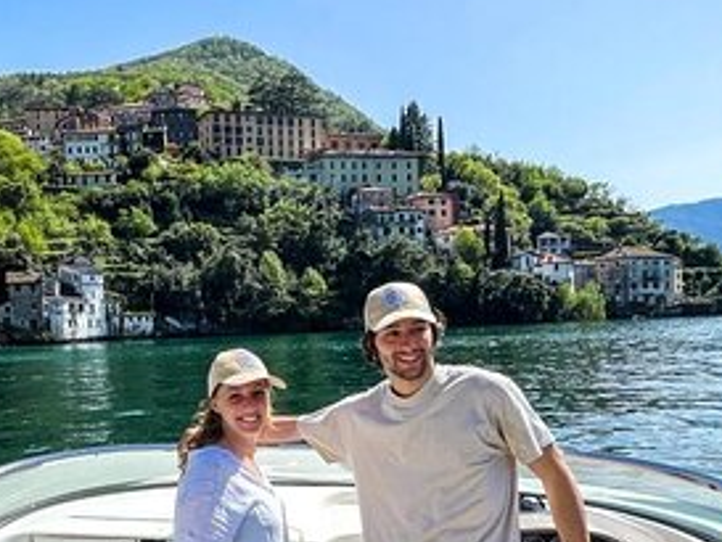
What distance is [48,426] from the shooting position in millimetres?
20144

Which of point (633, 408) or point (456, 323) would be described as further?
point (456, 323)

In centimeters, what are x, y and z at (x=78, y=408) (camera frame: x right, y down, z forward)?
(-944, 464, 2444)

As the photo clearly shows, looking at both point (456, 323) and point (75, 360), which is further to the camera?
point (456, 323)

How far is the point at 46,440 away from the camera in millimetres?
17965

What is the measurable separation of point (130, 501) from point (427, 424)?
1.62 meters

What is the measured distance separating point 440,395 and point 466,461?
20 centimetres

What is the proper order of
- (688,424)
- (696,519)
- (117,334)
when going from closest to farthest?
(696,519), (688,424), (117,334)

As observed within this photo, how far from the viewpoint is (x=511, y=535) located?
2.40 m

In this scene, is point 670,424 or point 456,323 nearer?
point 670,424

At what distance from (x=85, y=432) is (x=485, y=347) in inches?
1407

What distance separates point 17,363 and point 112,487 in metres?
45.2

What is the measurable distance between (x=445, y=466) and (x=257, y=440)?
0.54 meters

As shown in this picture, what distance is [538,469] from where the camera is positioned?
7.68ft

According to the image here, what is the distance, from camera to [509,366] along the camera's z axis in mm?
38646

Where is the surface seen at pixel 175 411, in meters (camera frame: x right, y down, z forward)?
(-5.91, 4.49, 23.91)

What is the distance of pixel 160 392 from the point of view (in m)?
29.4

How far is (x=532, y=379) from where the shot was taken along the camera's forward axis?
107 ft

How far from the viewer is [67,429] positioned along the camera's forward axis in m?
19.8

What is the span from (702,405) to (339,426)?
23535 millimetres

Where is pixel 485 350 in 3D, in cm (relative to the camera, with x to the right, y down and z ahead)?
(684, 486, 4965)

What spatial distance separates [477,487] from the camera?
234cm

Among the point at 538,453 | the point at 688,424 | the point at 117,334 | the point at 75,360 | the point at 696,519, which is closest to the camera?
the point at 538,453
